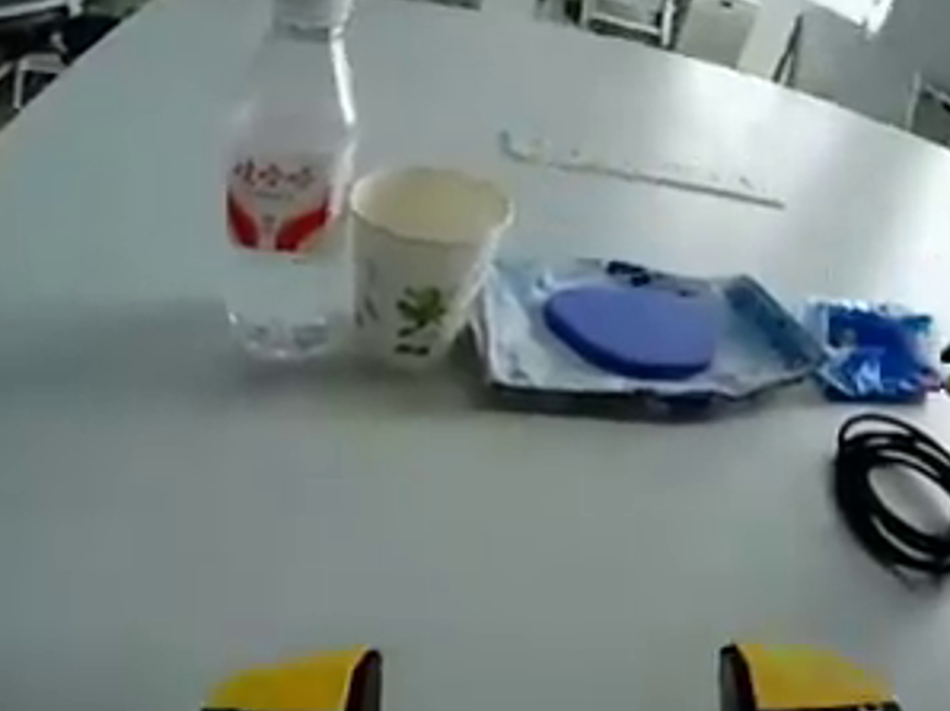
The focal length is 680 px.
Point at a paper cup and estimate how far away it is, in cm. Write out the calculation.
Pixel: (428, 221)
Endpoints: (431, 170), (431, 361)
Size in the image = 361 − 170 = 191 px
Actual size ≈ 9.0 cm
Distance = focal length × actual size / size in the image = 680 × 9.0 / 191 = 32.0 cm
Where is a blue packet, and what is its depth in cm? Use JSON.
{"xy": [884, 355], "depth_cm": 44.1}
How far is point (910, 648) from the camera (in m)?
0.26
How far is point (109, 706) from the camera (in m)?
0.16
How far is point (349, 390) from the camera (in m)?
0.29
